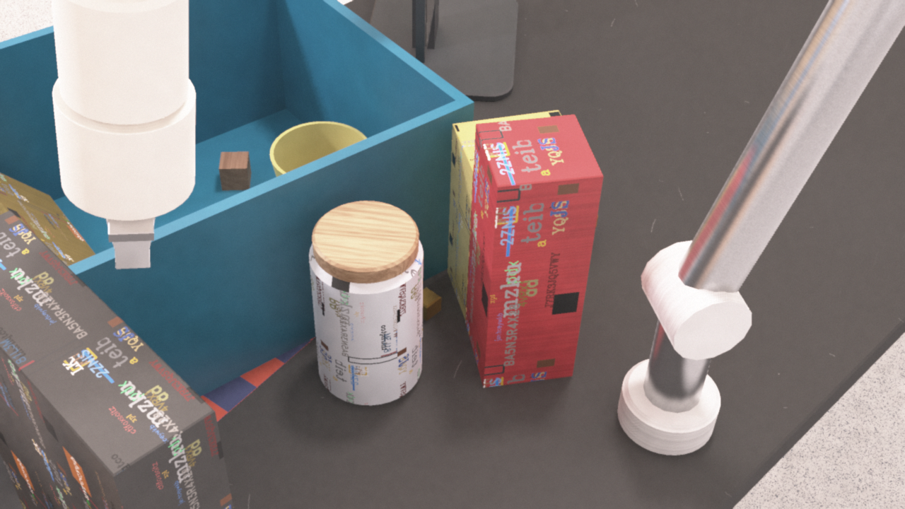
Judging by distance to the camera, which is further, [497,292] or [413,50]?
[413,50]

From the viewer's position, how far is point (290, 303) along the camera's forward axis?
854 mm

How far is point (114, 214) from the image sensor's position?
1.781ft

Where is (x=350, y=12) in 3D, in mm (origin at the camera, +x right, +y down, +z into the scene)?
(-90, -213, 953)

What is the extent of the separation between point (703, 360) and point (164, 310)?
385mm

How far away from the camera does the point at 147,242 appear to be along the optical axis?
0.58m

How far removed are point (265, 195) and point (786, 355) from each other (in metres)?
0.45

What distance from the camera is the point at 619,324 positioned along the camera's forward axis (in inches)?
36.11

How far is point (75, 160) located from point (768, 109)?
1.325 feet

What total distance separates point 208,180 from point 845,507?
1114mm

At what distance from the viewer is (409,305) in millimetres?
785

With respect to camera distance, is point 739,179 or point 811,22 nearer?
point 739,179

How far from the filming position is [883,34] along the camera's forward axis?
1.978ft

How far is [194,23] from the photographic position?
1000 mm

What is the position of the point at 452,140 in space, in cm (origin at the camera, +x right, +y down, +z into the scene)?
(0.0, -9.1, 85.9)

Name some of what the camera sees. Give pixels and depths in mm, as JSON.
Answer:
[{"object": "jar", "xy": [368, 301], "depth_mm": 761}, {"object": "block", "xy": [235, 170], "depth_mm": 1014}]

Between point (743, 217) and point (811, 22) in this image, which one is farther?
point (811, 22)

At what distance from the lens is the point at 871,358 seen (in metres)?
0.91
